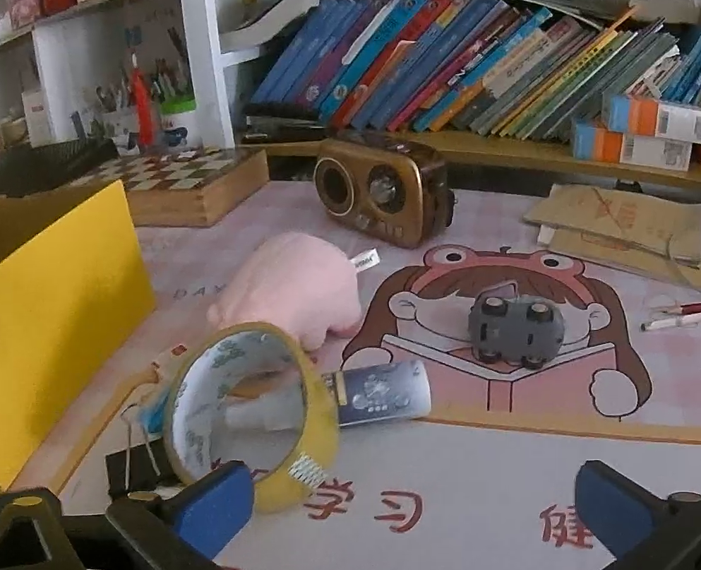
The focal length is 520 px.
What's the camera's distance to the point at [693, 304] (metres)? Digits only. 0.356
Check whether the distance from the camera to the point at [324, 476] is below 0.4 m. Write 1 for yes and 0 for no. 1
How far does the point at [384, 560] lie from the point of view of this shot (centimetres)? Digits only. 21.9
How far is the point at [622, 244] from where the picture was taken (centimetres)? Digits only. 44.0
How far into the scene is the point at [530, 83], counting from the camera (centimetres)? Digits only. 58.9
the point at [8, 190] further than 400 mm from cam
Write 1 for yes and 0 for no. 1
